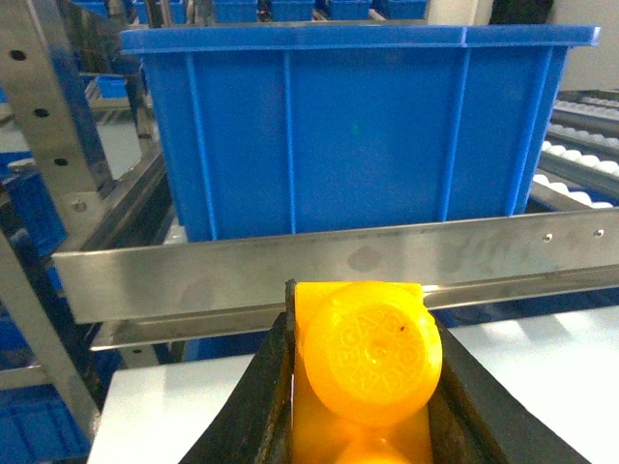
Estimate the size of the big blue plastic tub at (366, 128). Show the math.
Actual size ≈ 31.7 cm
Edges: (162, 135), (547, 123)
Size in the image = √((547 − 162)² + (135 − 123)²) = 385 px
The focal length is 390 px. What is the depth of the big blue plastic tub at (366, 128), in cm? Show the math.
Depth = focal length × actual size / size in the image = 390 × 31.7 / 385 = 32.1 cm
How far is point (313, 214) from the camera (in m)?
0.328
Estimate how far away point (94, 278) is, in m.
0.313
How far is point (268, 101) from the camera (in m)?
0.280
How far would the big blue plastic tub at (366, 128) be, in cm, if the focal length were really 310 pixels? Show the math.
Depth = focal length × actual size / size in the image = 310 × 31.7 / 385 = 25.5 cm
